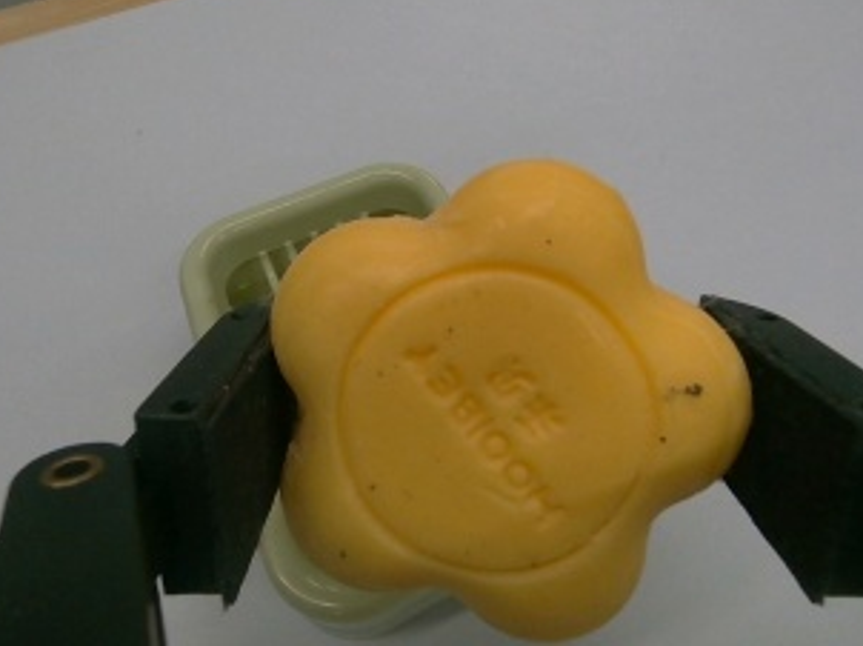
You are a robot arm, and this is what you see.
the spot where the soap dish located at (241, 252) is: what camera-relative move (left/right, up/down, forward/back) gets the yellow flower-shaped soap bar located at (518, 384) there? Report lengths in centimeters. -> Left: 6.9 cm / up: 2.5 cm / forward: 12.3 cm
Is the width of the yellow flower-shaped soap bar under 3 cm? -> No
